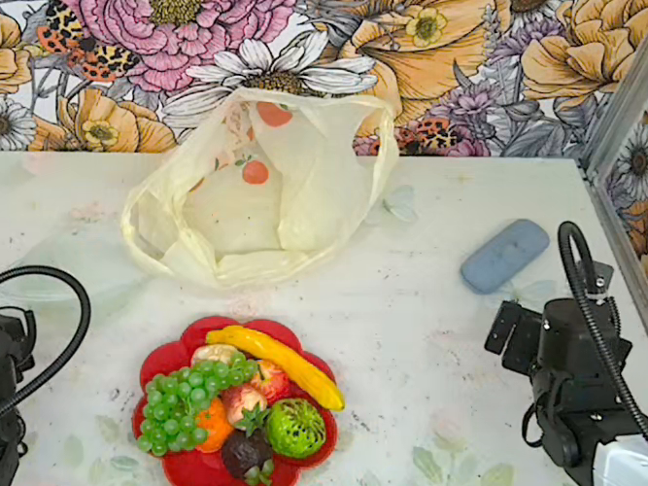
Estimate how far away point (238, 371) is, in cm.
88.4
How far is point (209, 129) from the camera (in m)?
1.033
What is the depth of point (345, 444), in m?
0.929
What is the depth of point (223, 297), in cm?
106.1
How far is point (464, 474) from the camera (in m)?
0.905
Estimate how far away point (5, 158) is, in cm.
124.0
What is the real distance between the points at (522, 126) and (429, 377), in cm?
50.3
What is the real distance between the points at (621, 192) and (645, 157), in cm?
8.4
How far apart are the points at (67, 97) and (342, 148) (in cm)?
44.3
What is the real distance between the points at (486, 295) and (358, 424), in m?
0.285
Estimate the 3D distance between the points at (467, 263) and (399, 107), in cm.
28.3
